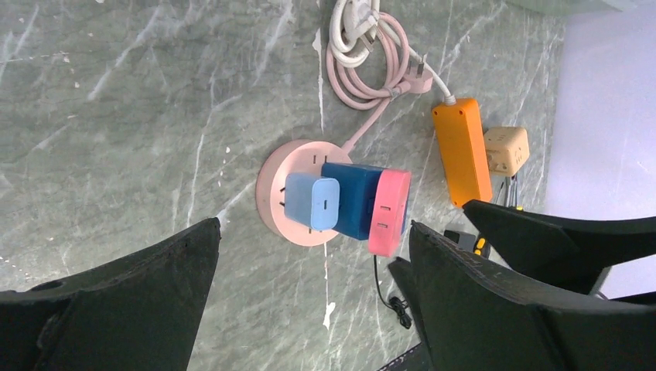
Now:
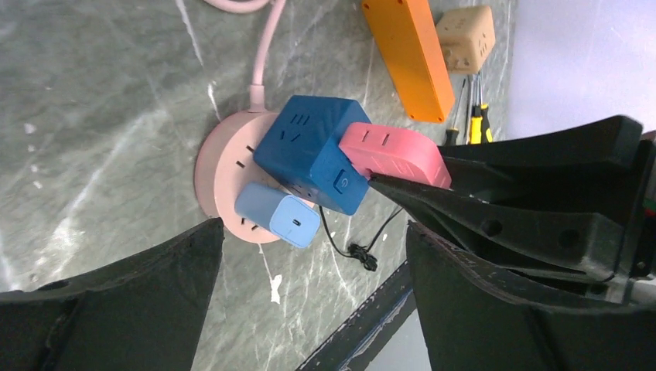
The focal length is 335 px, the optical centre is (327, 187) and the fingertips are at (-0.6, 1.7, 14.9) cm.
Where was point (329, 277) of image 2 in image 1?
[370, 321]
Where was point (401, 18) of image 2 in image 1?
[459, 124]
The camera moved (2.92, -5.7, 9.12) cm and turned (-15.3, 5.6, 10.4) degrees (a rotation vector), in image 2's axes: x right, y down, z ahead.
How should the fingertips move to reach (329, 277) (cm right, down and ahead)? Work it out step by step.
Match in image 1: (370, 321)
Lens distortion: small
Corrected for the turn = (370, 321) rotated by (15.3, -5.6, -10.4) degrees = (349, 219)
Parallax in y = 219 - 277 = -58 px
Pixels from centre = 219 - 187 = 32 px
Depth = (focal length × move down - pixels from centre × move ahead) / parallax = (335 × (-5.7) - 32 × 9.12) / (-58) = (-1909.5 - 291.84) / (-58) = -2201.34 / (-58) = 38.0 cm
Right of the camera = (x - centre x) × depth / focal length = (329 - 327) × 38.0 / 335 = 0.2 cm
Down from the camera = (y - centre y) × depth / focal length = (277 - 187) × 38.0 / 335 = 10.2 cm
From the fingertips = (right, down, depth) - fingertips = (0.2, 10.2, 38.0) - (-0.6, 1.7, 14.9) = (0.8, 8.5, 23.1) cm
Would the fingertips close on that exact spot? no
